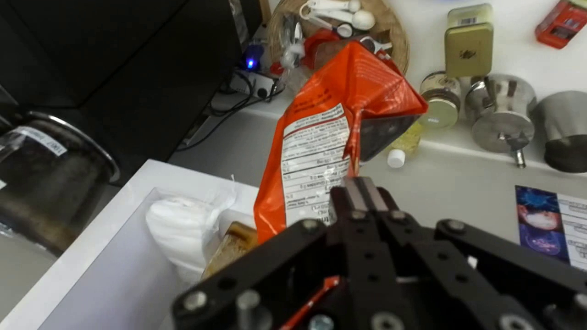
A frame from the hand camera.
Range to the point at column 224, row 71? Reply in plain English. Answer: The distance from the camera to the point at column 224, row 71 is 62.5 cm.
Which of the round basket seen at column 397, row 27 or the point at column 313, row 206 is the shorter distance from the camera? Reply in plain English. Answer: The nearer to the camera, of the round basket seen at column 397, row 27 and the point at column 313, row 206, is the point at column 313, row 206.
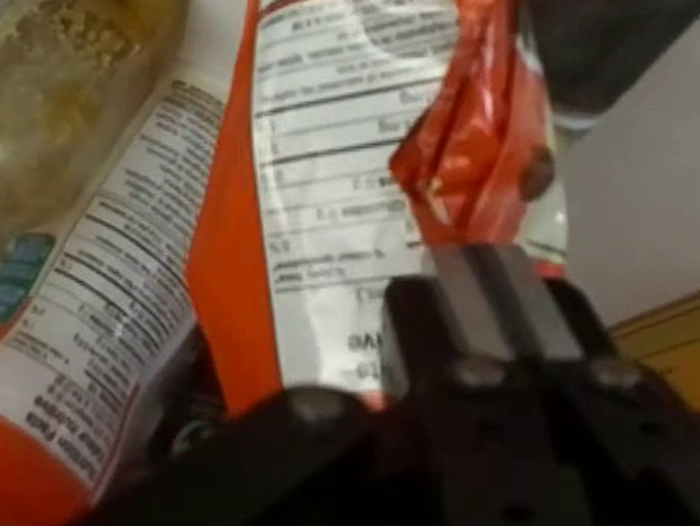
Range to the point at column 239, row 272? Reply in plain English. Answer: The distance from the camera to the point at column 239, row 272 is 19.7 cm.
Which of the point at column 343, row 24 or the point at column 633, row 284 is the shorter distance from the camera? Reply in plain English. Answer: The nearer to the camera, of the point at column 343, row 24 and the point at column 633, row 284, is the point at column 343, row 24.
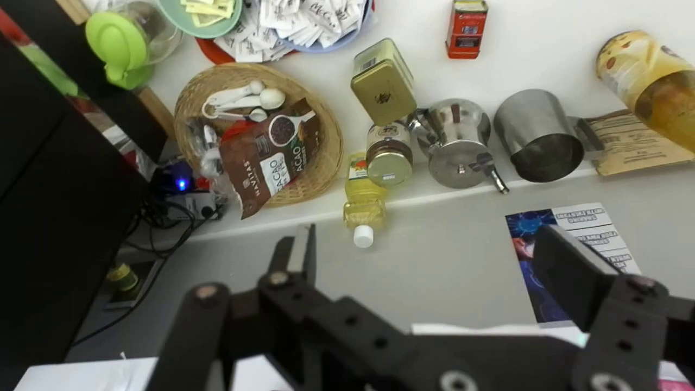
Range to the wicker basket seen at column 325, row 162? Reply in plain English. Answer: The distance from the camera to the wicker basket seen at column 325, row 162 is 74.8 cm.
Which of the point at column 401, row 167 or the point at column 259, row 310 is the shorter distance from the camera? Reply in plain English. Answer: The nearer to the camera, of the point at column 401, row 167 and the point at column 259, row 310, is the point at column 259, row 310.
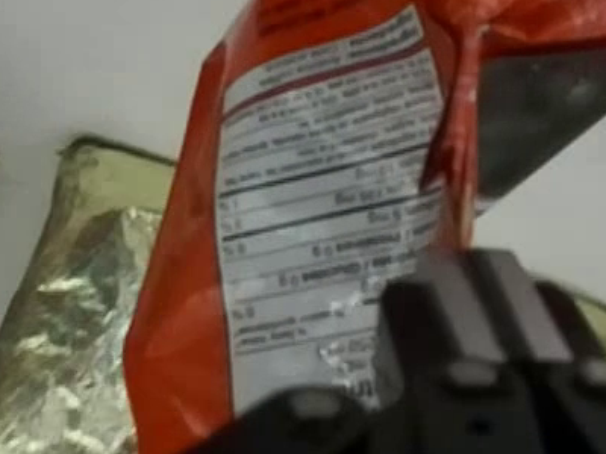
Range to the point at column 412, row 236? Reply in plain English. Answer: The distance from the camera to the point at column 412, row 236 is 18.5 cm.
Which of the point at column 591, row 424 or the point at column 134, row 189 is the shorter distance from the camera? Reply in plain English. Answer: The nearer to the camera, of the point at column 591, row 424 and the point at column 134, row 189, is the point at column 591, row 424.
